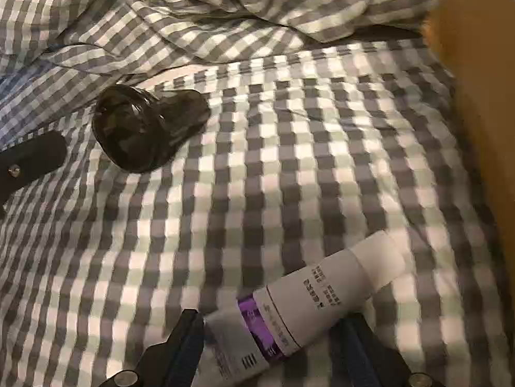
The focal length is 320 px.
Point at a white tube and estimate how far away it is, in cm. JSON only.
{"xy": [283, 316], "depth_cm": 11.4}
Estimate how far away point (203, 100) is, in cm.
19.3
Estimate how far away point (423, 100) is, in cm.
16.5
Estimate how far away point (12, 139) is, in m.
0.267
